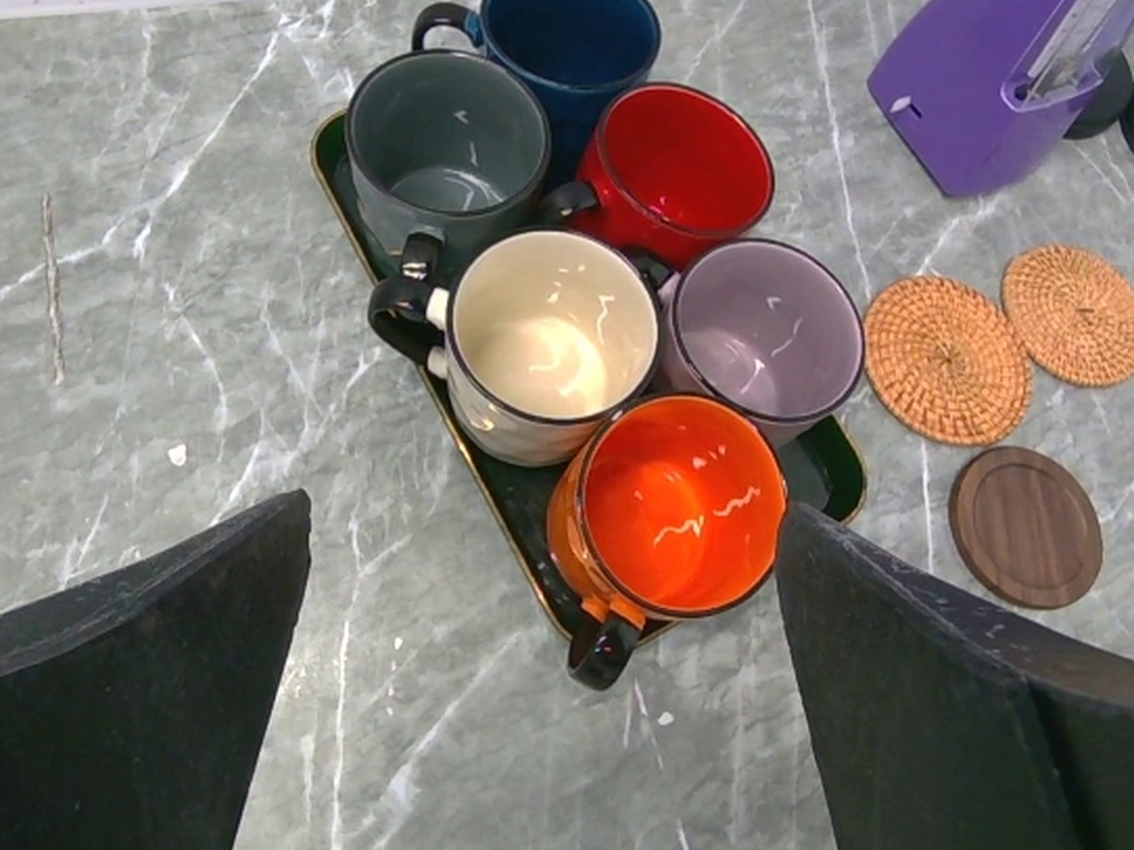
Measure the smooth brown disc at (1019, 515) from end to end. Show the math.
Actual span ≈ 8.9 cm
Endpoints: (987, 451), (1064, 604)
Span in pixels = √((1064 - 987)² + (604 - 451)²) = 171 px
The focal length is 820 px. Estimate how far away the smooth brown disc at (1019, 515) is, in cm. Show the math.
Depth = focal length · actual span / span in pixels = 820 · 8.9 / 171 = 42.7 cm
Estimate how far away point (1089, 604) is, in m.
0.438
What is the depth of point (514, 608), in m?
0.383
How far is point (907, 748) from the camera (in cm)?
8.9
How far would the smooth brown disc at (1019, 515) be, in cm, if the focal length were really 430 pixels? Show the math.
Depth = focal length · actual span / span in pixels = 430 · 8.9 / 171 = 22.4 cm
